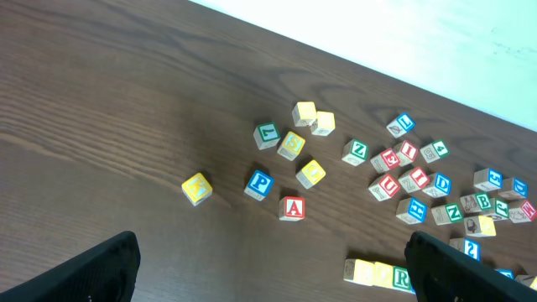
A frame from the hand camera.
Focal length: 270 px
Gripper-to-yellow block near (383, 281) alignment offset, please.
Answer:
157 mm right / 257 mm down
Could you tell me how far to the left or right the blue-faced cube near (258, 188) is from the fingers?
Answer:
17 mm left
Check: the yellow cube near (196, 187) lies to the left of the end effector?
Answer:
yes
please estimate depth for the yellow block near (383, 281)
Answer:
378 mm
